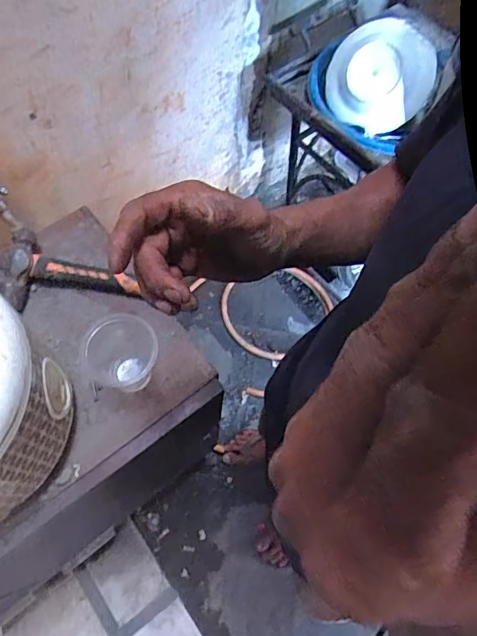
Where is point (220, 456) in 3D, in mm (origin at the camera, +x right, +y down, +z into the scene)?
(-52, 405, 1401)

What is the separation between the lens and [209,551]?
130.4cm

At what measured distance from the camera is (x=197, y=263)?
1.265 feet

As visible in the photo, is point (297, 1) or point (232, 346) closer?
point (297, 1)

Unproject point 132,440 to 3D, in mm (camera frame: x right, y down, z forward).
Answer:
(-139, 161, 632)

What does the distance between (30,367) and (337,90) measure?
0.907 meters

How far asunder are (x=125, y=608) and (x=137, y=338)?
0.938m

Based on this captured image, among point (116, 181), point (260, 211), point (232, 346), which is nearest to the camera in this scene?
point (260, 211)

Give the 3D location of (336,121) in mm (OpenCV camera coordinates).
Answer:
(218, -433, 1062)

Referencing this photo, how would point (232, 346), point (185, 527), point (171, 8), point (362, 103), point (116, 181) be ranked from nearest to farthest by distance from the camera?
point (171, 8) < point (362, 103) < point (116, 181) < point (185, 527) < point (232, 346)

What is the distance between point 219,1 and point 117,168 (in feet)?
1.372

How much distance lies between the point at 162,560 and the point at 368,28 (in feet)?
4.540

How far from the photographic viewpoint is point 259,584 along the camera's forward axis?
127.1 cm

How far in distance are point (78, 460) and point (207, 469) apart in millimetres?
830

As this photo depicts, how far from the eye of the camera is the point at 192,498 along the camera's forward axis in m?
1.365

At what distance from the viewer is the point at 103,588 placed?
122.4cm

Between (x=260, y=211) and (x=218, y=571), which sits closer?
(x=260, y=211)

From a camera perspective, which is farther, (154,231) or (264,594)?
(264,594)

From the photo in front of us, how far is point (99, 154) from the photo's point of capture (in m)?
1.078

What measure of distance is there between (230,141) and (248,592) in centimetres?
124.8

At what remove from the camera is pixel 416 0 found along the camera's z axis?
140.8cm

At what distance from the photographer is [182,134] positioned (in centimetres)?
122.2

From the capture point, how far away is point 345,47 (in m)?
1.066
